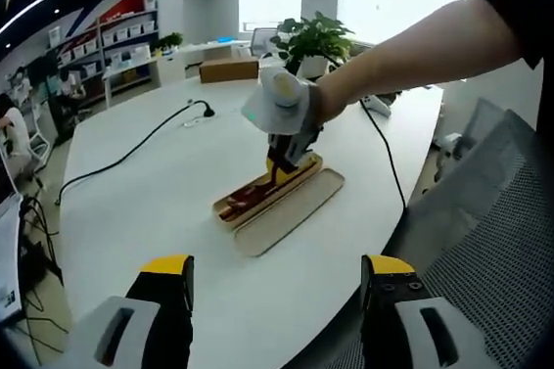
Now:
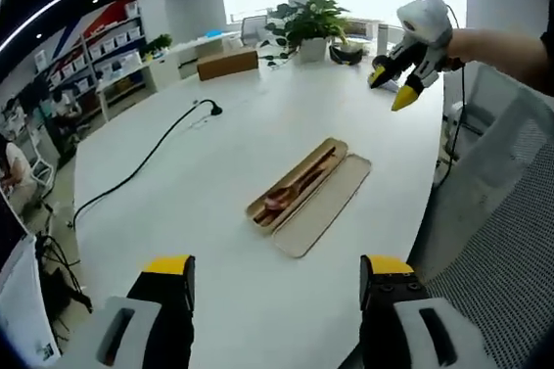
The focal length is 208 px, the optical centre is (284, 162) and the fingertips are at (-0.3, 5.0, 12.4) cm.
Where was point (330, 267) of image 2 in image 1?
[284, 271]
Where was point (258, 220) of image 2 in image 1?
[224, 217]
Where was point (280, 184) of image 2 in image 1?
[249, 186]
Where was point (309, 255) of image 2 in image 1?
[267, 256]
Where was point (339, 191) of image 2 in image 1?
[306, 200]
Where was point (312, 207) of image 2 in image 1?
[277, 212]
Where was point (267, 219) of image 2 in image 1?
[232, 217]
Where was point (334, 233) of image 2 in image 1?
[295, 238]
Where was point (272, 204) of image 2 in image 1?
[239, 203]
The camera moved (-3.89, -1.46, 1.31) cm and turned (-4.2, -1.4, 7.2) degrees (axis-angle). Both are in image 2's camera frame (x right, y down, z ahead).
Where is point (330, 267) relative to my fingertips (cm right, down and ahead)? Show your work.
Match in image 1: (284, 271)
Lens distortion: too large to triangulate
Depth ~ 25.1 cm
Right of the camera ~ 6.2 cm
Down from the camera ~ 14.2 cm
Offset = (right, down, depth) - fingertips = (6.2, 14.2, 25.1) - (-0.3, 5.0, 12.4) = (6.5, 9.2, 12.7) cm
If I closed now, would that point be between the fingertips? no
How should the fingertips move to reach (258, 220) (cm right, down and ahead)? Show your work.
Match in image 1: (224, 217)
Lens distortion: too large to triangulate
Depth ~ 30.5 cm
Right of the camera ~ -3.8 cm
Down from the camera ~ 8.8 cm
Offset = (right, down, depth) - fingertips = (-3.8, 8.8, 30.5) - (-0.3, 5.0, 12.4) = (-3.5, 3.8, 18.1) cm
If I closed now, would that point be between the fingertips? no
